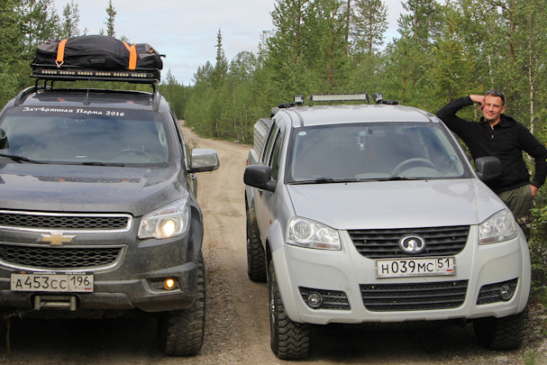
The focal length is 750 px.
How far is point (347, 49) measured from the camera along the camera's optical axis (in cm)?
5573

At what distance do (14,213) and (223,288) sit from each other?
3659 millimetres

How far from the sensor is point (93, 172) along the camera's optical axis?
246 inches

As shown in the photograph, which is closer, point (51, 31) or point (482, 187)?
point (482, 187)

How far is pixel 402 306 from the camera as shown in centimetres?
580

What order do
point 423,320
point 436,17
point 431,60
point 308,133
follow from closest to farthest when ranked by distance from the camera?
1. point 423,320
2. point 308,133
3. point 431,60
4. point 436,17

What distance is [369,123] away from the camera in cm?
742

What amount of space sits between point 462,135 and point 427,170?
1.29 meters

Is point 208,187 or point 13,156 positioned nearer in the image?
point 13,156

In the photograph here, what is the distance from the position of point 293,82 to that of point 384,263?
36188 mm

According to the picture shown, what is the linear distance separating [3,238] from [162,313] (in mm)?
1393

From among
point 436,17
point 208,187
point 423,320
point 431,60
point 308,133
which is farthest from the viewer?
point 436,17

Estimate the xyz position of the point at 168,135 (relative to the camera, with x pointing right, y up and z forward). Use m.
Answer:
(-1.00, 0.45, 7.15)

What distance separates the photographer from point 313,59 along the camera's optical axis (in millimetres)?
46706

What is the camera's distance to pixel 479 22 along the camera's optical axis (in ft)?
66.8

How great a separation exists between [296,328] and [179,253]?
116cm

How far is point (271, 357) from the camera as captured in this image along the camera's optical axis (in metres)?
6.27

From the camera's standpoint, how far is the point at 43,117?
23.2 ft

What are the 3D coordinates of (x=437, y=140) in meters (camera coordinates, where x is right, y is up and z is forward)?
(1.57, 0.41, 7.35)

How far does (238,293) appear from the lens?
8525 mm

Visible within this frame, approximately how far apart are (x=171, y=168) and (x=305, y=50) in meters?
41.4

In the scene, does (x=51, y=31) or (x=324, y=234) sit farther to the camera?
(x=51, y=31)

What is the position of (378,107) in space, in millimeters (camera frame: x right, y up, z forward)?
(1096, 787, 8017)
